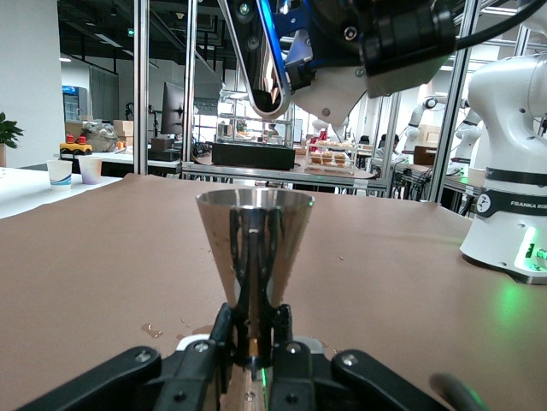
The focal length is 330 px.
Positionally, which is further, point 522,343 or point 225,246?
point 522,343

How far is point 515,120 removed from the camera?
0.584m

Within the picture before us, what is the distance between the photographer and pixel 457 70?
118.7 cm

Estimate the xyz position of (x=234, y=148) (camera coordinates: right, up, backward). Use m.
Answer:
(-0.234, 0.341, -1.872)

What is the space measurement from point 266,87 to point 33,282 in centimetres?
40.2

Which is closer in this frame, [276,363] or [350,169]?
[276,363]

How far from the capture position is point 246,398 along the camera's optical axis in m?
0.116

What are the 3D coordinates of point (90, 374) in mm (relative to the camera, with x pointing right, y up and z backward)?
(-58, -51, -102)

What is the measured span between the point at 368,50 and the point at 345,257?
0.479m

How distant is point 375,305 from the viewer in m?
0.456

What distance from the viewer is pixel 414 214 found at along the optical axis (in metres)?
1.059

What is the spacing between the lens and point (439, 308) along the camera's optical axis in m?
0.462

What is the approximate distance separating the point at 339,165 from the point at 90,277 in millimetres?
1872

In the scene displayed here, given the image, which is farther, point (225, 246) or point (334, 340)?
point (334, 340)

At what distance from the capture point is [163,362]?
11.8 cm

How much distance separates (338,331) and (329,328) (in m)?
0.011

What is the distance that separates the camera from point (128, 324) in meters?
0.361

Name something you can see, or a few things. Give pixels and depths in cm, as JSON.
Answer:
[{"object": "cup", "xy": [253, 240], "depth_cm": 10.6}]
